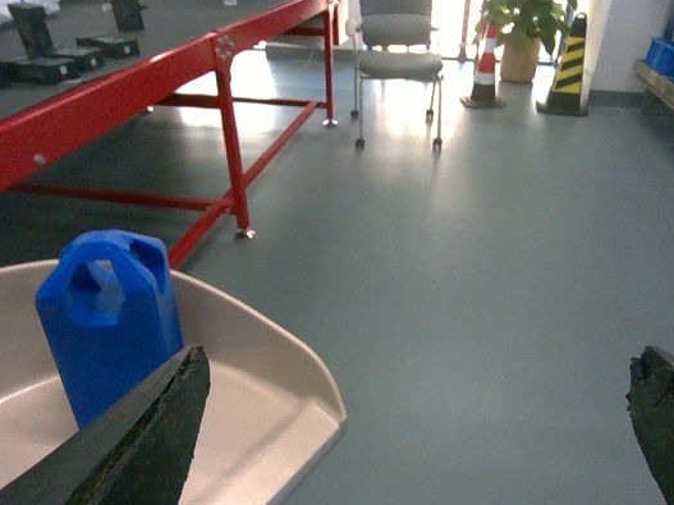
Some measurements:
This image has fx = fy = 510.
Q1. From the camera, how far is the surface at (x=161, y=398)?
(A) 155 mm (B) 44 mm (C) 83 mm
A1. C

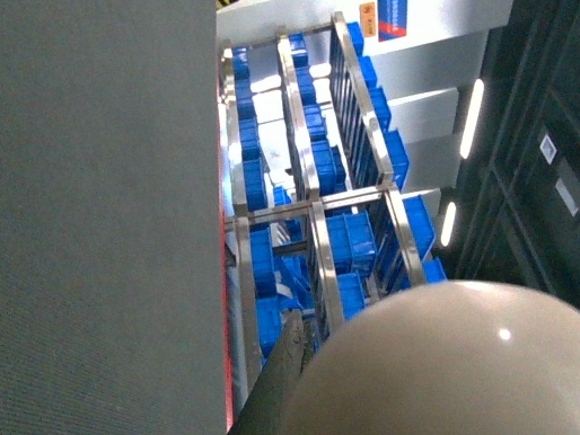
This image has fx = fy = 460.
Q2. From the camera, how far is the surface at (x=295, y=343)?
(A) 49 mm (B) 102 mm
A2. B

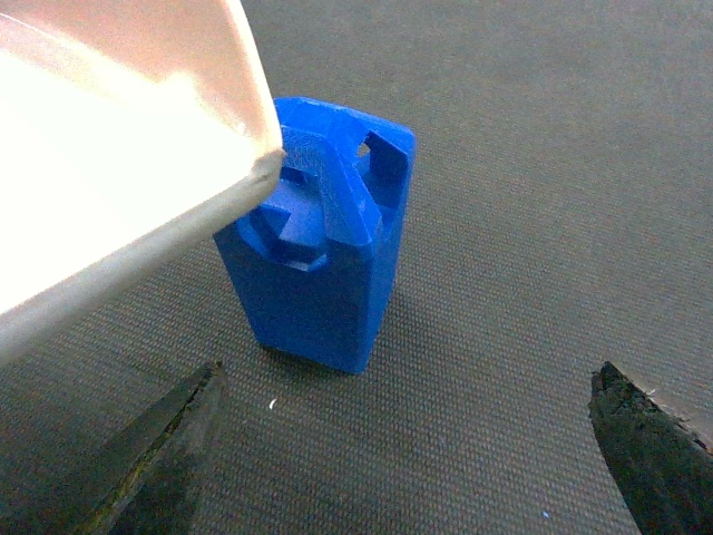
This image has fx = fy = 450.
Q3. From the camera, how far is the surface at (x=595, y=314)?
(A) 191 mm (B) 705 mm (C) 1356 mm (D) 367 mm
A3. A

